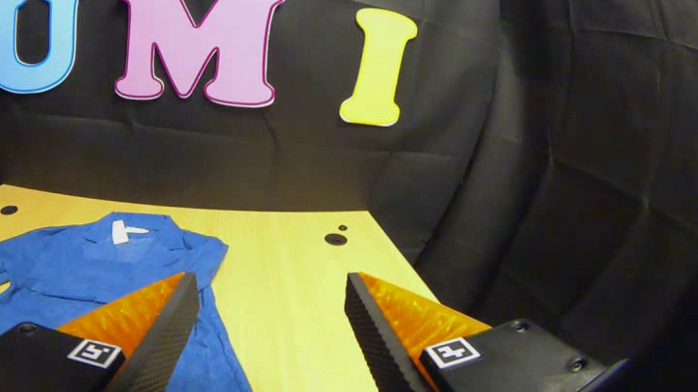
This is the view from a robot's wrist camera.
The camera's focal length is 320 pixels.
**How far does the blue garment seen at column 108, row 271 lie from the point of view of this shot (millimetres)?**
Around 457 mm.

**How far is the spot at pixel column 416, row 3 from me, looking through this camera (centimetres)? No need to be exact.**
Estimated at 67 cm.

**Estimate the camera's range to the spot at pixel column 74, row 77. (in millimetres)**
About 447 mm.

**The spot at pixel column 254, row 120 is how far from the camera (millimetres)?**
676 mm from the camera.

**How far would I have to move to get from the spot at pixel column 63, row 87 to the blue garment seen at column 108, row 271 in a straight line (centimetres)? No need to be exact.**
My estimate is 50 cm.

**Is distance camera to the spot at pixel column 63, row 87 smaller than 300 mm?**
No

